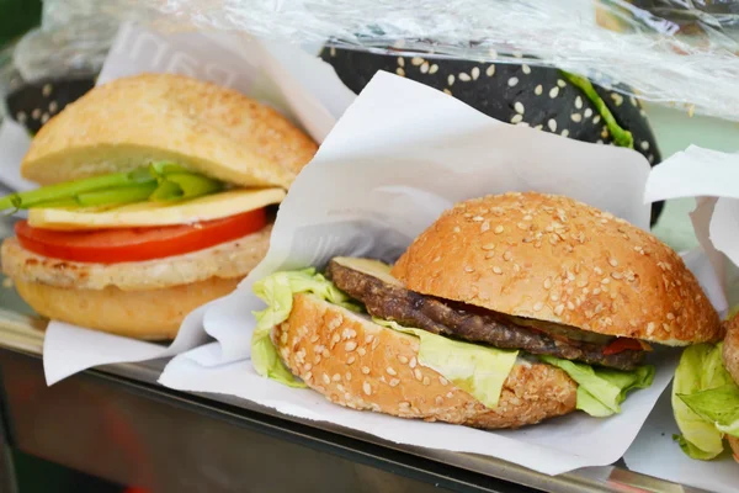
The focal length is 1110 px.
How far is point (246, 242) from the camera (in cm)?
38.5
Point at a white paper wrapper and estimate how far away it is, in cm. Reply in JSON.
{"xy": [382, 221], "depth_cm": 36.0}
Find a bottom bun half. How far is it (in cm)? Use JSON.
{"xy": [400, 376], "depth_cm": 29.7}
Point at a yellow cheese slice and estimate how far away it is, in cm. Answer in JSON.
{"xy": [157, 211], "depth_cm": 37.4}
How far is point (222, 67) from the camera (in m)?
0.436
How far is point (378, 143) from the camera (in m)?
0.323
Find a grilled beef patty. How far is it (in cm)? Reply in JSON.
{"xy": [464, 319], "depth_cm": 30.0}
